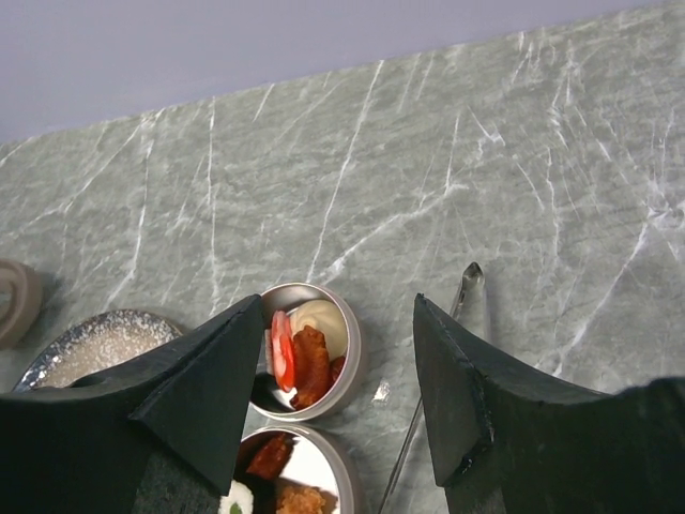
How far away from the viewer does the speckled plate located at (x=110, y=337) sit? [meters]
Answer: 0.461
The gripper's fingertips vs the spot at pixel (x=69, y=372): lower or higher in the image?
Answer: higher
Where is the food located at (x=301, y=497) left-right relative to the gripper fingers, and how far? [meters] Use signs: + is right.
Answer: -0.032
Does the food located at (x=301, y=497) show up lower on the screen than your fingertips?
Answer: yes
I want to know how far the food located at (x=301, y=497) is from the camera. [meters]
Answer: 0.316
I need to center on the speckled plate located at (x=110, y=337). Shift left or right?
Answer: left
